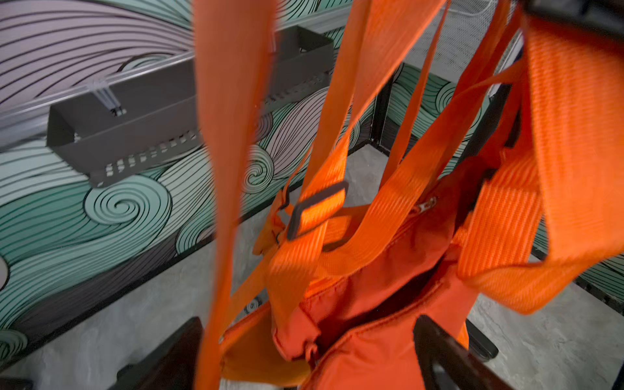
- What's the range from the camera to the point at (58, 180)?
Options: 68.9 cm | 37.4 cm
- 37.4 cm
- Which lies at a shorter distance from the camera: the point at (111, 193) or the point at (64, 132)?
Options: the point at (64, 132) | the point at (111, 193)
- the point at (64, 132)
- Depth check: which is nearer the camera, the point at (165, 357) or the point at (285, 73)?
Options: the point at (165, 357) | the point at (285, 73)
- the point at (165, 357)
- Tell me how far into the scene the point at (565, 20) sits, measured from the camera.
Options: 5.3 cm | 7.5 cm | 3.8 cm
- 7.5 cm
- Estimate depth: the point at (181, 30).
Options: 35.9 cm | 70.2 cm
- 35.9 cm
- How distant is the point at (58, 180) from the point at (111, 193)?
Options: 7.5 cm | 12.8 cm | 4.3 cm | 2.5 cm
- 7.5 cm
